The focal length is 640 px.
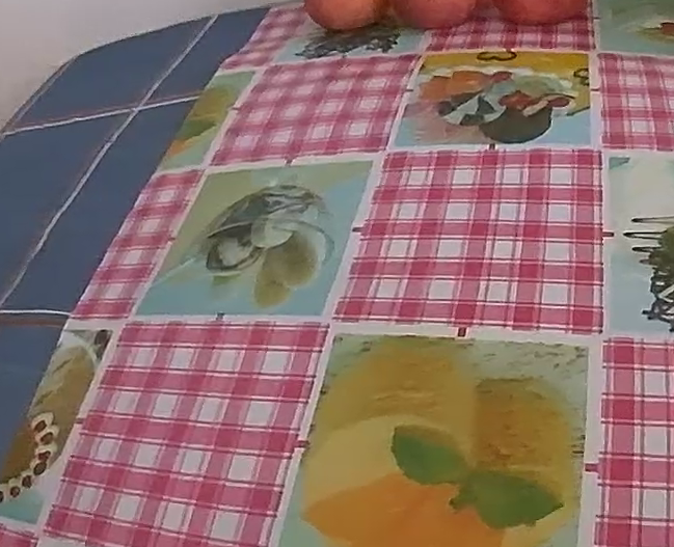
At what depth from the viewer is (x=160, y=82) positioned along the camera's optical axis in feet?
1.799

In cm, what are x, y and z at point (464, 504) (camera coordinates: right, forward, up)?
(4.7, 22.3, -8.6)

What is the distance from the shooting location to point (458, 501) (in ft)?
0.737

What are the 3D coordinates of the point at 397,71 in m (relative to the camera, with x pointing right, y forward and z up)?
(0.038, 0.434, 0.144)

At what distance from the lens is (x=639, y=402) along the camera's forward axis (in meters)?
0.230

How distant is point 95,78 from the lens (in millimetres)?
615

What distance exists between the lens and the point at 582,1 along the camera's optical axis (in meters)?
0.432

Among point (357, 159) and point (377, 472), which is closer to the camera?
point (377, 472)

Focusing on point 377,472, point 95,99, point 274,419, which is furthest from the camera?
point 95,99

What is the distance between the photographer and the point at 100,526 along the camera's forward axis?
26.1 cm

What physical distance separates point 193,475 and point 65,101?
0.483 metres

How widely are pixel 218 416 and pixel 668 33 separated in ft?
1.336

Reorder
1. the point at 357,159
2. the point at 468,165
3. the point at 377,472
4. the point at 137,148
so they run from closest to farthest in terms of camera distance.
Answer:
the point at 377,472 → the point at 468,165 → the point at 357,159 → the point at 137,148

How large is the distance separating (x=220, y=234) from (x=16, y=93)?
57.9cm

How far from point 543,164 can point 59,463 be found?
0.298m

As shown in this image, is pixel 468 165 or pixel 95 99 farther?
pixel 95 99

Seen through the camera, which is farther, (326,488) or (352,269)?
(352,269)

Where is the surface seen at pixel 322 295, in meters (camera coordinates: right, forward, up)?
(-0.007, 0.313, -0.011)

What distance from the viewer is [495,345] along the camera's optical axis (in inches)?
10.51

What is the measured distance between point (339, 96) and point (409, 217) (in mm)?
137

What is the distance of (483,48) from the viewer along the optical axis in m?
0.437

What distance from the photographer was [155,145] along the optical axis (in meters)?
0.466

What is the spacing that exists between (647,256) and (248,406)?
0.198 meters
